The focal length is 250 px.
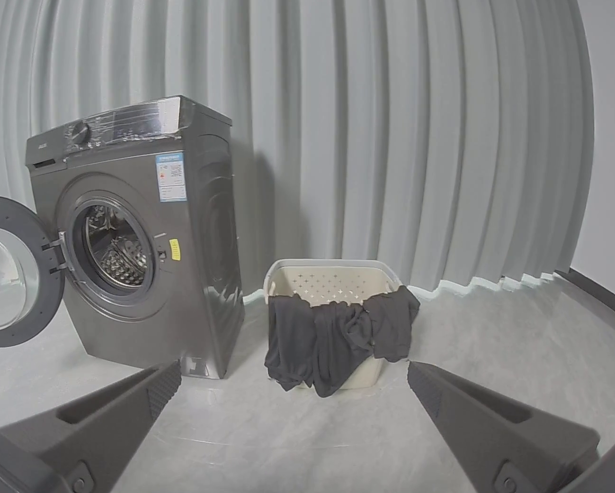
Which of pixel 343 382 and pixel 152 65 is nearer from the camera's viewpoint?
pixel 343 382

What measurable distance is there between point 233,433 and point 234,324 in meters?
0.40

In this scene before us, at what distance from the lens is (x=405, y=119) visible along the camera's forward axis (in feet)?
3.21

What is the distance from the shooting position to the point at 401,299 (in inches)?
22.76

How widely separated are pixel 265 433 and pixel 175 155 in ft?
2.46

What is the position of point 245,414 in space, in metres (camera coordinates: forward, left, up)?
(0.631, 0.175, -0.500)

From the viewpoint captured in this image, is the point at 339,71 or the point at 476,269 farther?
the point at 476,269

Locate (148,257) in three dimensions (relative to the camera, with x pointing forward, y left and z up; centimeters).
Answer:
(56.9, 41.7, -3.1)

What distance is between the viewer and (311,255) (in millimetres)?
1203

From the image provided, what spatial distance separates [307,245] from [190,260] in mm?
692

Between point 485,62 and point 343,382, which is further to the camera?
point 485,62

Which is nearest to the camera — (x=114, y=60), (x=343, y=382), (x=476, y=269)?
(x=343, y=382)

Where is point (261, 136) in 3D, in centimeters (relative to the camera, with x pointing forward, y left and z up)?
(99.1, 19.6, 47.7)

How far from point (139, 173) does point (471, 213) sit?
1.43 meters

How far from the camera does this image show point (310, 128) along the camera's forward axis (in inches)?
39.55

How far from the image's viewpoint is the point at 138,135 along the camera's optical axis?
1.470 feet

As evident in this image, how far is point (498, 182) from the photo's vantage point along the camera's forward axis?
112.1 centimetres

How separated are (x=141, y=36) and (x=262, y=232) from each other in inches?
43.23

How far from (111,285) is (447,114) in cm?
152.4

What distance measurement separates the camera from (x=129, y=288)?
26.51 inches

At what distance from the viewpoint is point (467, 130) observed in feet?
3.40

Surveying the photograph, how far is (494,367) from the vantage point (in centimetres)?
75.6

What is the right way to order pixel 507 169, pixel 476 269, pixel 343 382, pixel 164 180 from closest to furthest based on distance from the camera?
1. pixel 164 180
2. pixel 343 382
3. pixel 507 169
4. pixel 476 269
